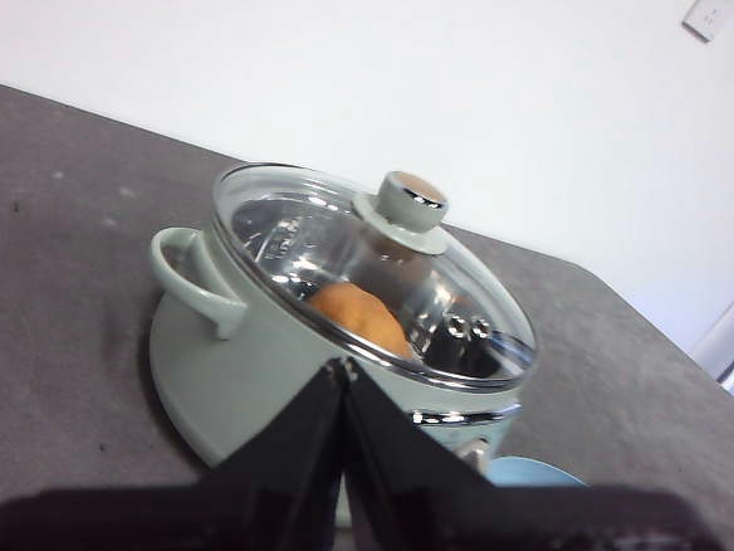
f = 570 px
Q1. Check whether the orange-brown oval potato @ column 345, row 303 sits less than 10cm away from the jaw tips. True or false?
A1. False.

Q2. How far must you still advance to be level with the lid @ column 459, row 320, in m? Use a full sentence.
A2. For the fingertips to be even with the lid @ column 459, row 320, the arm must advance 0.288m.

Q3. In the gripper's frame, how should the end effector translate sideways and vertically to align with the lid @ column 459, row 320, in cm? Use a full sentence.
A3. Aligning the claw with the lid @ column 459, row 320 in the gripper frame takes 9.3cm to the right and 12.8cm down.

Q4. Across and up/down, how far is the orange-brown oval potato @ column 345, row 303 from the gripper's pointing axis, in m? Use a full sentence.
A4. The sideways and vertical offset from the gripper's axis to the orange-brown oval potato @ column 345, row 303 is 0.003m to the right and 0.092m down.

